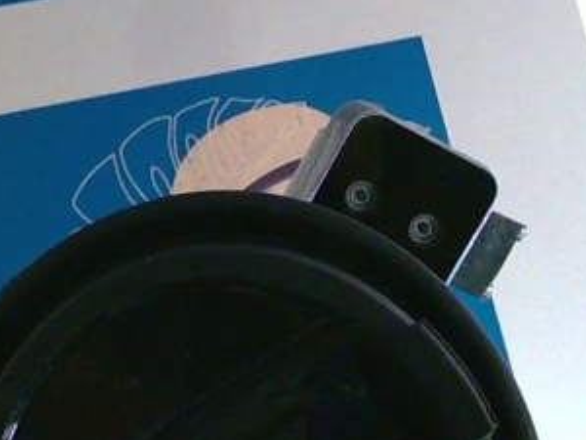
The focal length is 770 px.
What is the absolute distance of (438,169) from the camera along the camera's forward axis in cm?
19.5

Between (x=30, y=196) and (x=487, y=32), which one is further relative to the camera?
(x=487, y=32)

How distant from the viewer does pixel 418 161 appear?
0.19 meters

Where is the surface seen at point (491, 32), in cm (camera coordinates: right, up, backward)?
(20.9, 20.0, -82.3)

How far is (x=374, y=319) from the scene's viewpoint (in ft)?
0.34

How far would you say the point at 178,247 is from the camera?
0.11m

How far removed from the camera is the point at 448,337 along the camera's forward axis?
11.2 centimetres

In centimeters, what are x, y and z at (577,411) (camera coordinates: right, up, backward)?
(27.6, -18.5, -81.7)

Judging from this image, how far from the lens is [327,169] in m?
0.19

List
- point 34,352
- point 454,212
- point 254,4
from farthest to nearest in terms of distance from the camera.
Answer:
point 254,4 → point 454,212 → point 34,352

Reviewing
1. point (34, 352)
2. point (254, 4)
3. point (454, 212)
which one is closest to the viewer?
point (34, 352)

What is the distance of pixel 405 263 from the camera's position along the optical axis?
0.11 m

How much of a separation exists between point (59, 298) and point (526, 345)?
2.486 ft

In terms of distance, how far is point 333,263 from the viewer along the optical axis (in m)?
0.11

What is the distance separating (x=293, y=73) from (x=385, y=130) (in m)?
0.60

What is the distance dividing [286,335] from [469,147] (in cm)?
73.7

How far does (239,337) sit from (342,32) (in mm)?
724

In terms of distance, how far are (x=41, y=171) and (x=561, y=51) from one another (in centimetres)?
55.7

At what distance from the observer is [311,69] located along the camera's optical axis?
2.576ft

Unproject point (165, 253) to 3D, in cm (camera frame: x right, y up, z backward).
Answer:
(-1.7, -0.4, -10.4)

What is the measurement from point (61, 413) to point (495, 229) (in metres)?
0.14

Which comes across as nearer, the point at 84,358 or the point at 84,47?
the point at 84,358

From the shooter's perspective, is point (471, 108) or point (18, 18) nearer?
point (18, 18)
